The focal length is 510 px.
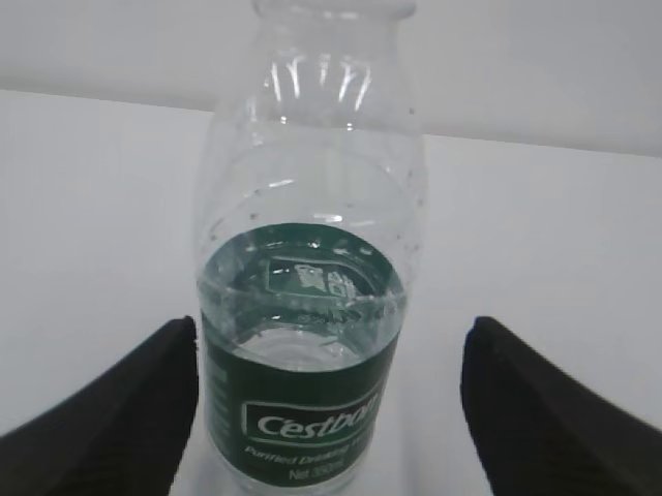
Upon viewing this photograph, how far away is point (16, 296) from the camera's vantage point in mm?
236

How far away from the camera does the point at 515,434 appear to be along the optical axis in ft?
0.301

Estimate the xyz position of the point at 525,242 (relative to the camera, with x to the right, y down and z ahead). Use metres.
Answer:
(0.115, 0.008, 0.305)

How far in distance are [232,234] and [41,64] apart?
0.255 m

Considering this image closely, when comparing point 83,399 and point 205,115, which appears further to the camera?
point 205,115

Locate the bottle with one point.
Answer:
(310, 248)

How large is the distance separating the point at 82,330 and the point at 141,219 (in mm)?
83

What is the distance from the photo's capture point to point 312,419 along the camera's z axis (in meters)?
0.134

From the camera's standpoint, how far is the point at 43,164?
326 millimetres

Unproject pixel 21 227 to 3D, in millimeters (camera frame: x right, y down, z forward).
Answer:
(-168, -1, 275)

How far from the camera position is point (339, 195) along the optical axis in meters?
0.328

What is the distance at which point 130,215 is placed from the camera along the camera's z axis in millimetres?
292

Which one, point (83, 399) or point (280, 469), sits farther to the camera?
point (280, 469)

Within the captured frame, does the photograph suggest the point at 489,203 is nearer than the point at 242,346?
No

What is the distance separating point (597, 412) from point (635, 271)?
25.0 centimetres

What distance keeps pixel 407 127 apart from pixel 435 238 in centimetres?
15.3

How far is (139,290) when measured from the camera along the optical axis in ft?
0.805

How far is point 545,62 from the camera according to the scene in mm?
396
